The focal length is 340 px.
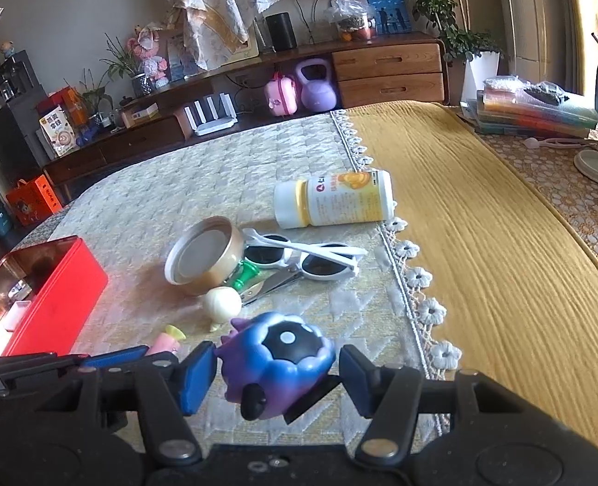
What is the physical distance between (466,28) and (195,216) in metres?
1.664

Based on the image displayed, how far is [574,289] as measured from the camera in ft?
0.668

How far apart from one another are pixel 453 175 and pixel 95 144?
2.056 m

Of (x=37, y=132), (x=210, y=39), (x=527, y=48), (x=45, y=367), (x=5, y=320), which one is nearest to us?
(x=45, y=367)

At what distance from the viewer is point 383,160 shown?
41.2 cm

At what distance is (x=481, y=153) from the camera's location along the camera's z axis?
38.2 centimetres

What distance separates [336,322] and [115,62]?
222.6 cm

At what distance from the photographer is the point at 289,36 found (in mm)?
1582

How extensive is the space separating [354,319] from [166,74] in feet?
6.684

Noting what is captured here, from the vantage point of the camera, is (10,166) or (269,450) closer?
(269,450)

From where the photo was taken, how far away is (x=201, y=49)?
1.593 meters

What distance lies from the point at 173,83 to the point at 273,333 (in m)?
1.962

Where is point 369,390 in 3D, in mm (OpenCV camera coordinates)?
(21, 42, 92)

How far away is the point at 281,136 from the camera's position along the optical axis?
1.797 ft

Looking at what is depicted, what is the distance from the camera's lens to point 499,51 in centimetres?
123.9

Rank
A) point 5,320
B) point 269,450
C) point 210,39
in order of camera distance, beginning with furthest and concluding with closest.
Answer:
point 210,39 > point 5,320 > point 269,450

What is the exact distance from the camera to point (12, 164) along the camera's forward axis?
74.03 inches

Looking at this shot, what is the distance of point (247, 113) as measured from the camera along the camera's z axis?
183.8 cm

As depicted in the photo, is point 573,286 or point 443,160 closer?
point 573,286

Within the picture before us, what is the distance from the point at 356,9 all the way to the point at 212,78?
2.612 feet

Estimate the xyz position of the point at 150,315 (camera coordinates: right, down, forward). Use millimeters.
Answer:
(-133, 63, 285)

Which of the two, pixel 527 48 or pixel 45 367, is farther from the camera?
pixel 527 48

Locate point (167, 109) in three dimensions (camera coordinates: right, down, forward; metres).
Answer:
(-0.725, -0.761, 1.738)
